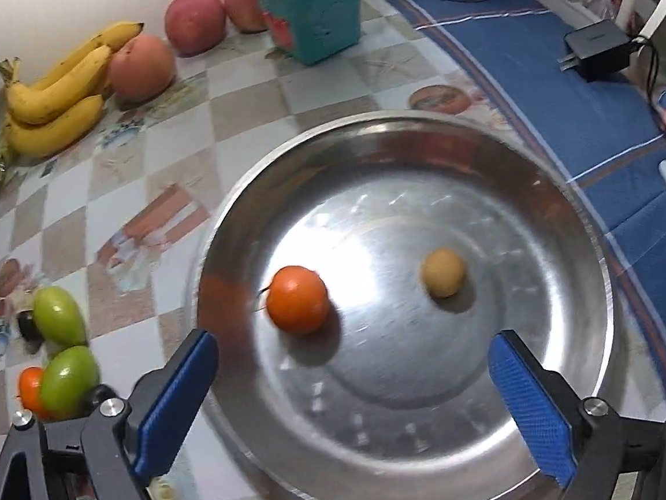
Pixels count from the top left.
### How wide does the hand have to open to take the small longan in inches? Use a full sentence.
The small longan is approximately 1.0 inches in width.

